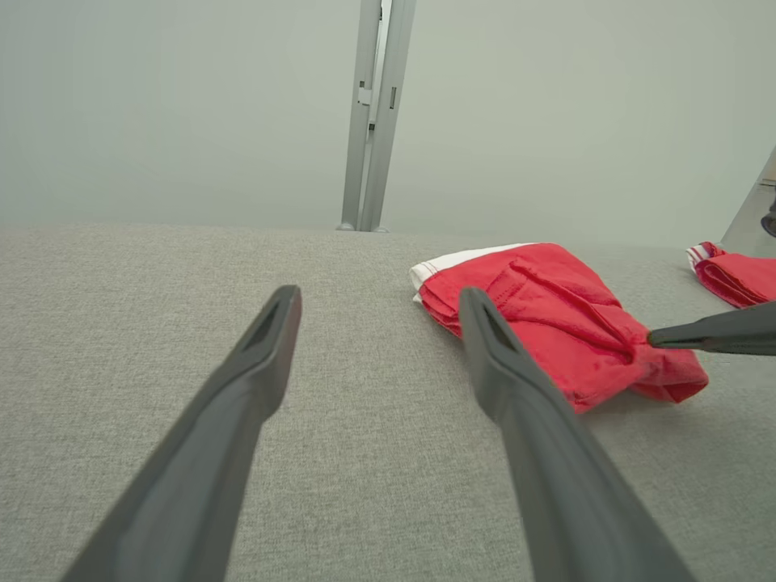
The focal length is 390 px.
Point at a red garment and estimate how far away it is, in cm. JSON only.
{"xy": [581, 336], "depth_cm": 26.1}
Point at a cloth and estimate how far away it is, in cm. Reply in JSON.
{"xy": [750, 281], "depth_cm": 42.4}
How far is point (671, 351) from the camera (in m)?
0.252
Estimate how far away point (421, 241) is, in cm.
46.4
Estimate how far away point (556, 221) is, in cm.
88.2
